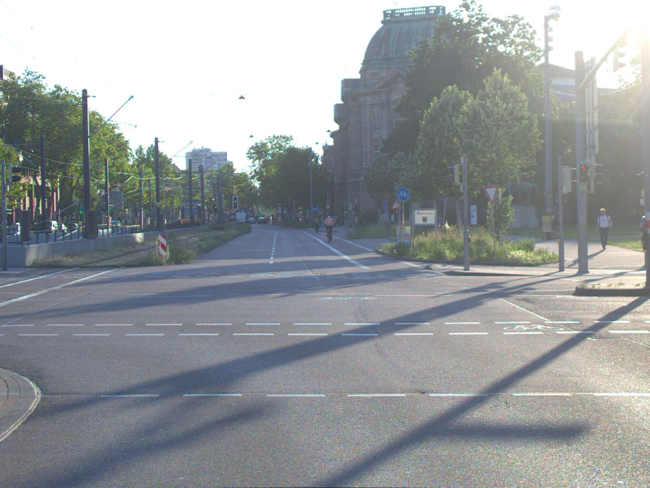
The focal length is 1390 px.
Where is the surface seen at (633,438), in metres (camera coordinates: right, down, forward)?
(2.18, 1.36, 9.85)

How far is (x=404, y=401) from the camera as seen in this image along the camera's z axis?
1166 cm

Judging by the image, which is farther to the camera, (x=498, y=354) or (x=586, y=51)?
(x=586, y=51)

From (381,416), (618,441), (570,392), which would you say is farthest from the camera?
(570,392)

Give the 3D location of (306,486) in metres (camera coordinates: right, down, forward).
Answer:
(-0.11, 1.38, 7.97)

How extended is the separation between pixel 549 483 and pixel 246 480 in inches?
69.0

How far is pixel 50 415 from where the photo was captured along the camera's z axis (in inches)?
428

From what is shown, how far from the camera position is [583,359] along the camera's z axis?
1510 centimetres

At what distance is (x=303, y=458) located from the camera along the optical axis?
8.92 metres

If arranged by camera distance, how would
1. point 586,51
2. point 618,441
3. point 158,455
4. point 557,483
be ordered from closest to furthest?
point 557,483 < point 158,455 < point 618,441 < point 586,51

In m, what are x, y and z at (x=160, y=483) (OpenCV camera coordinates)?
(-0.96, 1.38, 8.10)

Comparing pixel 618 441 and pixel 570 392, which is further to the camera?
pixel 570 392

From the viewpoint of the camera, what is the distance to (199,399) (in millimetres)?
11807

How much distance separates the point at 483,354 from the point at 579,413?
187 inches

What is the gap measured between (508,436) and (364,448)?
110 centimetres

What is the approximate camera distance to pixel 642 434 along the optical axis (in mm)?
10003

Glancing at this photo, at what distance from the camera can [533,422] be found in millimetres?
10525

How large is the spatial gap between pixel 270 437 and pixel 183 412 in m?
1.41

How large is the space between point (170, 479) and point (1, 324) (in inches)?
503

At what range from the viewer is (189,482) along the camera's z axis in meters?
8.07

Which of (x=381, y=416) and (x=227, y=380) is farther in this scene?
(x=227, y=380)

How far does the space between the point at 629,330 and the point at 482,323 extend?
2269 millimetres

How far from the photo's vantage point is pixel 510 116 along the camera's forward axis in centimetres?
5524
